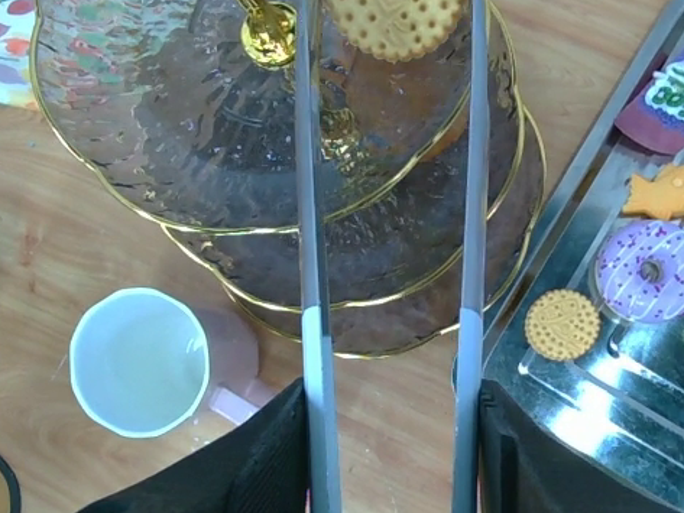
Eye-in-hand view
Prompt: How far past the fingertips, in the pointing direction, is the round orange biscuit at (394,6), in mm? No need to be exact. Number only.
Response: 112

Prompt: Which way, and how far, should the hand shift sideways to be centered on the round orange biscuit at (394,6), in mm? No need to be exact.
Response: left by 4

